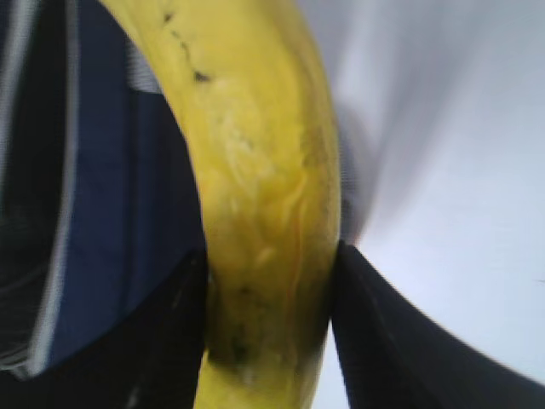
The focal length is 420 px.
Q1. Range to the surface at (352,375)?
A1. 9.8 centimetres

Q2. Which lies at the greater depth: the banana at (265,196) or the surface at (337,39)?
A2. The surface at (337,39)

Q3. I'm checking: the surface at (500,90) further than 10 centimetres from the camera? Answer yes or no.
A3. Yes

Q4. Is the camera more than 4 centimetres away from the surface at (320,178)? Answer yes or no.
A4. Yes

